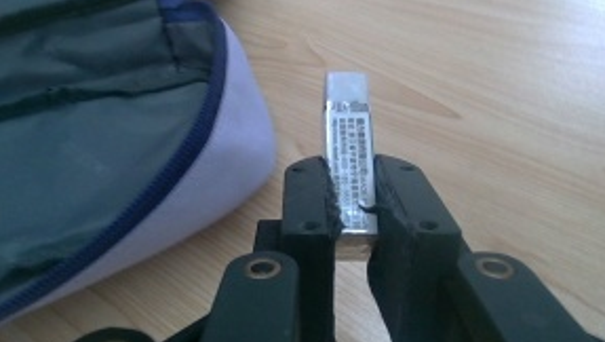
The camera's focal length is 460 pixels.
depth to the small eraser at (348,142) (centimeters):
11.6
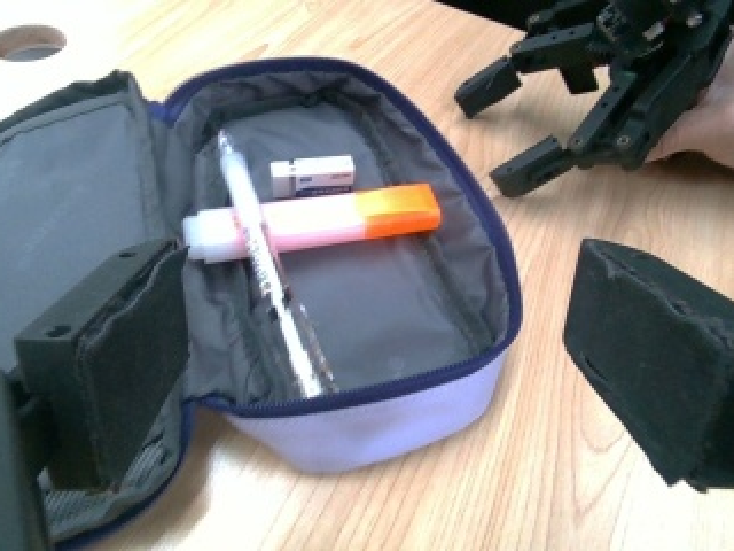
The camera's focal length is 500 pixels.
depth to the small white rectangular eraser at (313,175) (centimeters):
25.5
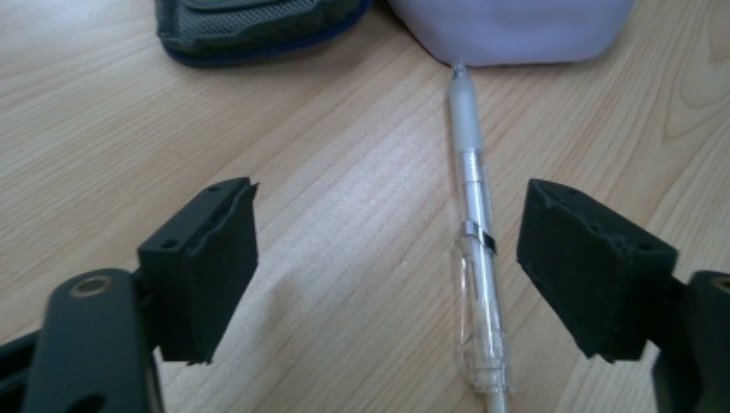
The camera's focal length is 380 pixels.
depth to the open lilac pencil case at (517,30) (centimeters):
16.5
